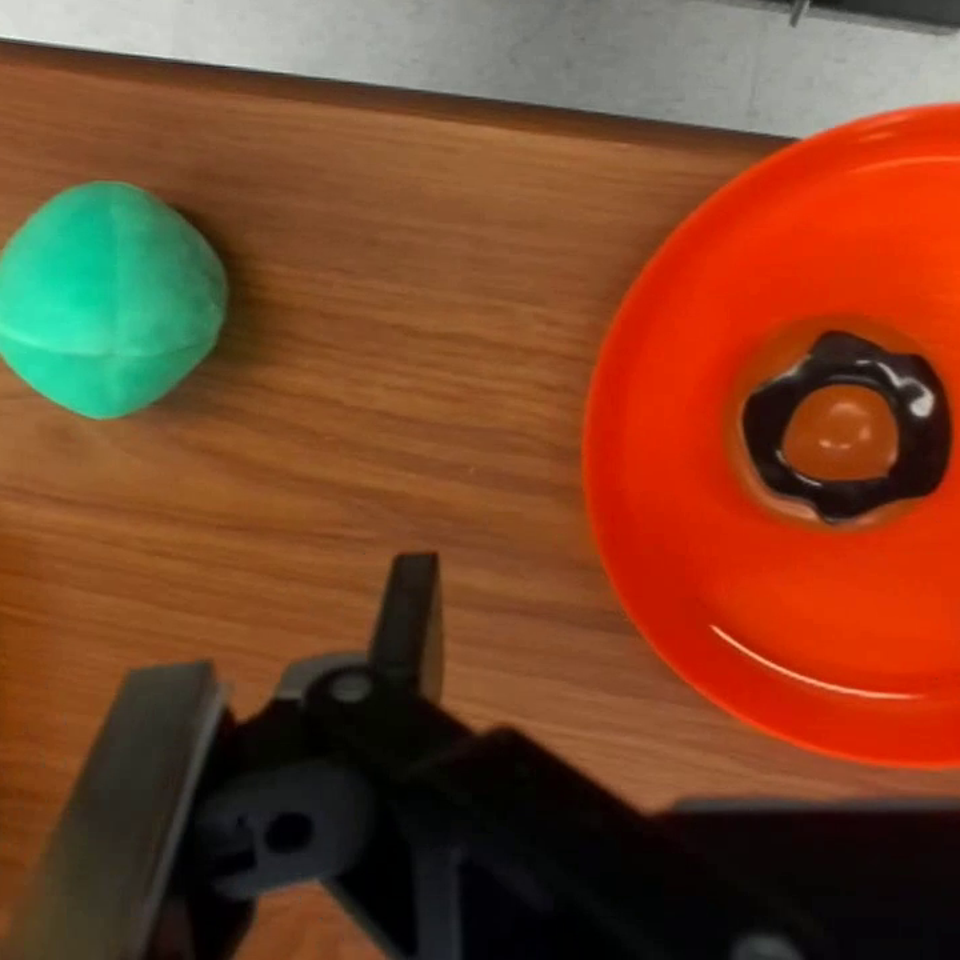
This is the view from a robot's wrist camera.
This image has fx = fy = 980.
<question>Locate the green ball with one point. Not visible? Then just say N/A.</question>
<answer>column 108, row 300</answer>
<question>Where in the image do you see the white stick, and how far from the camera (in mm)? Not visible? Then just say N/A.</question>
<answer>N/A</answer>
